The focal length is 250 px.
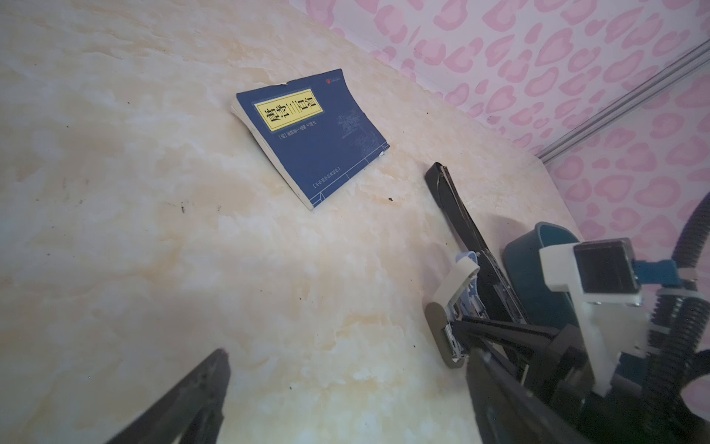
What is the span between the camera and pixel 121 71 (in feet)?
0.76

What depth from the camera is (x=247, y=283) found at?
0.664ft

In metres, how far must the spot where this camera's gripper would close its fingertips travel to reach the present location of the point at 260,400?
0.12

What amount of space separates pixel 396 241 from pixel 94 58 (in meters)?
0.34

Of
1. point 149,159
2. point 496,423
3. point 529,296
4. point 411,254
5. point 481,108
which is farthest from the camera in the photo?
point 481,108

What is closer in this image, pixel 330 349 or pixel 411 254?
pixel 330 349

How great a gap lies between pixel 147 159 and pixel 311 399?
0.734 ft

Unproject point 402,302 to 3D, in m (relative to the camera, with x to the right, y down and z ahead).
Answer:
(0.062, 0.082, 0.270)

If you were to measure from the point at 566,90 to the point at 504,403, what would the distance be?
2.803 ft

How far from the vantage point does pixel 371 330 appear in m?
0.24

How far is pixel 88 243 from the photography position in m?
0.17

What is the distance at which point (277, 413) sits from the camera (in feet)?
0.57

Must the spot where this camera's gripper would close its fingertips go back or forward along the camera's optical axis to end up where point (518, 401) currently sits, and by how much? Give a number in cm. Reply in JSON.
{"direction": "back", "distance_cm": 2.7}

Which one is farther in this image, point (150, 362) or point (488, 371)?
point (150, 362)

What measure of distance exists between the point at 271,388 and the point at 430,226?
0.888 feet

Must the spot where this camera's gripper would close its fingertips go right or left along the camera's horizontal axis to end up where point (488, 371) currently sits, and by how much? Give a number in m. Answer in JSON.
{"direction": "right", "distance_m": 0.047}

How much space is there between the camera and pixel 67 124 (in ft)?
0.62

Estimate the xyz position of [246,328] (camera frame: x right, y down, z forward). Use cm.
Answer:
(-7.5, 7.5, 18.8)

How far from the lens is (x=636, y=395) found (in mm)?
158

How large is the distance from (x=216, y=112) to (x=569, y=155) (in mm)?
975

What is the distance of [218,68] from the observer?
0.29m

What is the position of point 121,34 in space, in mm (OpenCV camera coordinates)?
(-224, -176, 248)

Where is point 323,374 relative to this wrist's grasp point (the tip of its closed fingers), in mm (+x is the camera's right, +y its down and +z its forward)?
(-18, 64, 105)

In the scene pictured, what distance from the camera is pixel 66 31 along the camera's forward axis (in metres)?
0.22

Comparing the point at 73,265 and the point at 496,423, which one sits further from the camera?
the point at 73,265

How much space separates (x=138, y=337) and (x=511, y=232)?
1.803 feet

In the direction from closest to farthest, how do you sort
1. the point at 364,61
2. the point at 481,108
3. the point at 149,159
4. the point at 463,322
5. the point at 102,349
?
the point at 102,349, the point at 149,159, the point at 463,322, the point at 364,61, the point at 481,108
